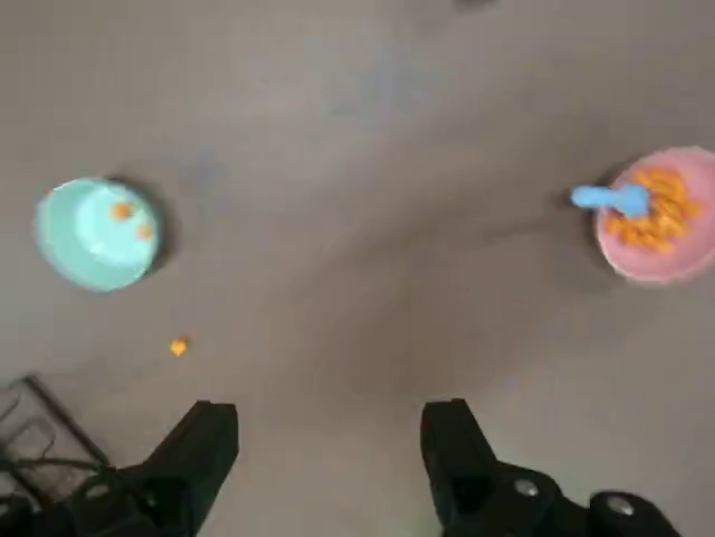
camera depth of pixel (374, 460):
60 cm
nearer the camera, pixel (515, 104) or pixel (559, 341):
pixel (515, 104)
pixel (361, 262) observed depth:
51 cm
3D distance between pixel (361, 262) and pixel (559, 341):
27 cm
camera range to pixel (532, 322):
53 cm
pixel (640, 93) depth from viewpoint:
44 cm
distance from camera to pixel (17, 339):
54 cm
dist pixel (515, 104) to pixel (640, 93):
13 cm
